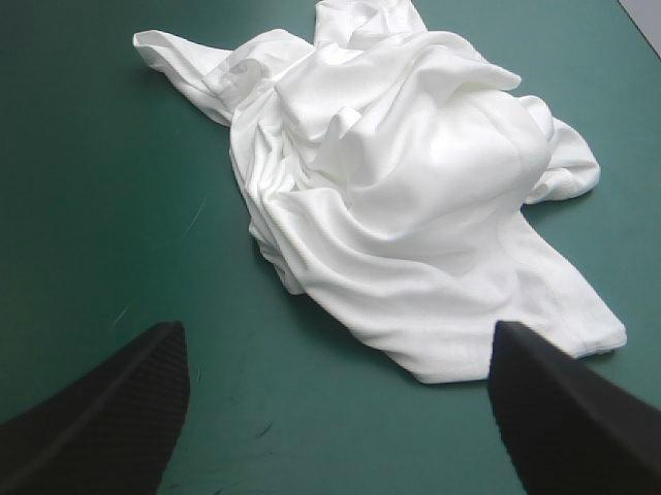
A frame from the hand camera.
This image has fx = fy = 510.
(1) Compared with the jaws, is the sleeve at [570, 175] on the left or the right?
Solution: right
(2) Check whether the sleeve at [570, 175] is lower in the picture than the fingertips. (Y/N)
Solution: N
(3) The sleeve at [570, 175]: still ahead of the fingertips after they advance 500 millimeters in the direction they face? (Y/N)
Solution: N
